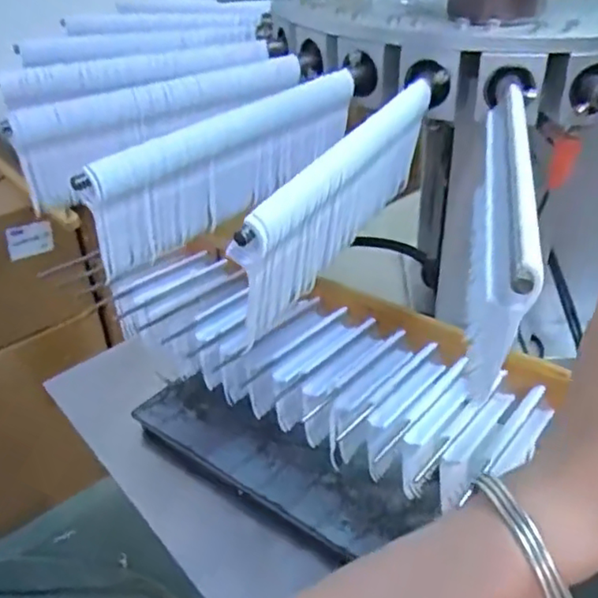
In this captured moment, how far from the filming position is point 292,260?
0.974ft

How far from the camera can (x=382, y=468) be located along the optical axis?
1.503ft

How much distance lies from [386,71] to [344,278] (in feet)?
1.048

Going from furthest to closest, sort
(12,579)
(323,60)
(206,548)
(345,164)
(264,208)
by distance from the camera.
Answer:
(12,579), (206,548), (323,60), (345,164), (264,208)

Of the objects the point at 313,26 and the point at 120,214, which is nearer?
the point at 120,214

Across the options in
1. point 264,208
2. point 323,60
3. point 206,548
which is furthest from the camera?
point 206,548

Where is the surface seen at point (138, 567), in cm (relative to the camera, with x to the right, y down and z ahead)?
(-40.8, 68.3, 157.4)

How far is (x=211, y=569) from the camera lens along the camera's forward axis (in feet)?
1.686

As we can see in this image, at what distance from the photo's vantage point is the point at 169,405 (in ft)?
1.914

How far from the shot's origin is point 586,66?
387 millimetres

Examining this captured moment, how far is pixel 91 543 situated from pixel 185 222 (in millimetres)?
1423

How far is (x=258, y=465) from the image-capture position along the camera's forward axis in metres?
0.524

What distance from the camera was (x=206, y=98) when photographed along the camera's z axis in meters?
0.435

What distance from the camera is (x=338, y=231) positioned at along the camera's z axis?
34.3 cm

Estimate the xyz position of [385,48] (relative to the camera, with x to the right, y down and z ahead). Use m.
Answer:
(0.059, -0.170, 0.420)

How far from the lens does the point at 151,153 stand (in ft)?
1.061

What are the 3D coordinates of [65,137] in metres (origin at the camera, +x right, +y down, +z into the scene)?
(-0.150, -0.103, 0.396)

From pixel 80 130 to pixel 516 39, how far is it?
28.4 cm

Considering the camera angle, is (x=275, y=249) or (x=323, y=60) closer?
(x=275, y=249)

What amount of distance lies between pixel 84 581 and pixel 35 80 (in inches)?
56.16

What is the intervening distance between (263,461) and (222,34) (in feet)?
1.248

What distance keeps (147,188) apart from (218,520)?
32.6cm

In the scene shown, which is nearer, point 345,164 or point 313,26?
point 345,164
